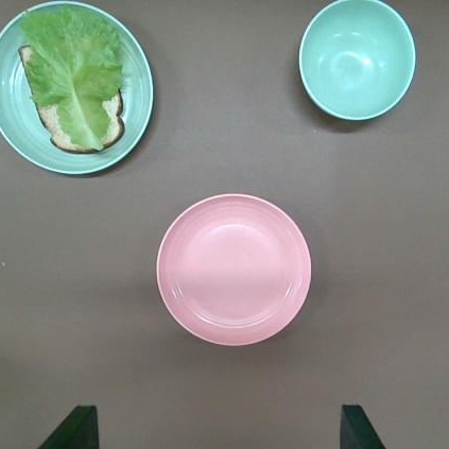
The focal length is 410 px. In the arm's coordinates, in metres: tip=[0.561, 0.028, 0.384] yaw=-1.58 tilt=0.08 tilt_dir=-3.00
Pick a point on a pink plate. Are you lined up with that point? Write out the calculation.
Pink plate: at (235, 264)
Spot straight below the gripper: (234, 256)
Offset right in the image ≈ 0.000 m
Offset up in the image ≈ -0.012 m
Image right, in the arm's axes = (cos(yaw), sin(yaw)) = (cos(-1.58), sin(-1.58)) = (-0.009, -1.000)
Image up, in the arm's axes = (-sin(yaw), cos(yaw)) = (1.000, -0.009)
Move = offset right * image right + offset up * image up = 0.000 * (-0.009, -1.000) + (-0.012) * (1.000, -0.009) = (-0.012, 0.000) m
Target = tip + move = (0.561, 0.028) + (-0.012, 0.000) = (0.549, 0.028) m
Distance to move = sqrt((-0.012)^2 + 0.000^2) = 0.012 m
Lined up (within 0.02 m)? 0.012 < 0.02, so yes
